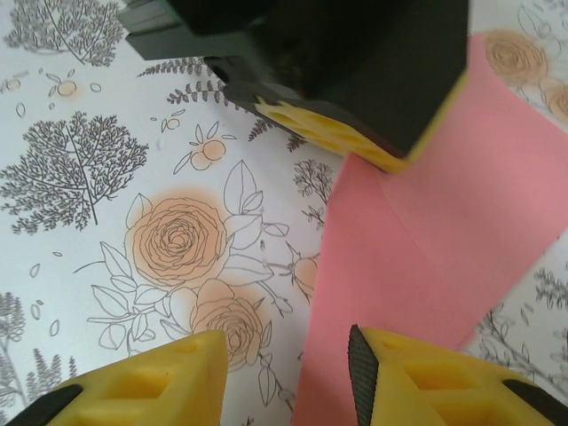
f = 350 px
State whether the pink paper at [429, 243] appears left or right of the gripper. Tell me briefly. It's right for the pink paper.
